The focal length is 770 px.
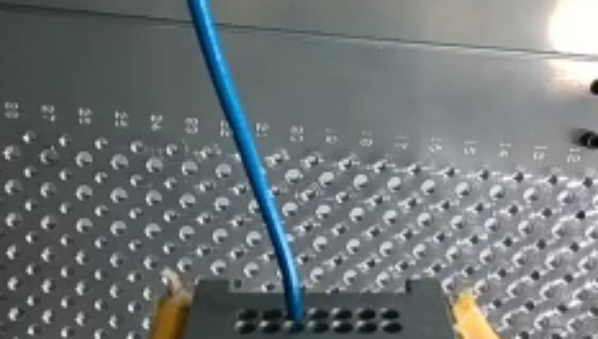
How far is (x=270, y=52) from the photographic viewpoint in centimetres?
42.9

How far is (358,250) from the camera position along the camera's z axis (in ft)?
1.50

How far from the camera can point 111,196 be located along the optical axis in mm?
450

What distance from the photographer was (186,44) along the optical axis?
0.43m

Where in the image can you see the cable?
(214,65)

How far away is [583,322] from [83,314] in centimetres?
30.8

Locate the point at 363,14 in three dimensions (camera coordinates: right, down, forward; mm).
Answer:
(35, -84, 424)

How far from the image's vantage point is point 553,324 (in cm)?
47.1

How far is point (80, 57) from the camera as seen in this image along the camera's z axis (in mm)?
430

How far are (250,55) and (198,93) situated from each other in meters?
0.04

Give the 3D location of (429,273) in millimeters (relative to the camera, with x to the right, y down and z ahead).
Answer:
(79, 63, 462)

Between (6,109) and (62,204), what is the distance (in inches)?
2.41

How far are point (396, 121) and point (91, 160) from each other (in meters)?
0.18

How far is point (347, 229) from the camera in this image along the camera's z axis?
455 mm

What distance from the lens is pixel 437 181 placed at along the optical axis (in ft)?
1.47
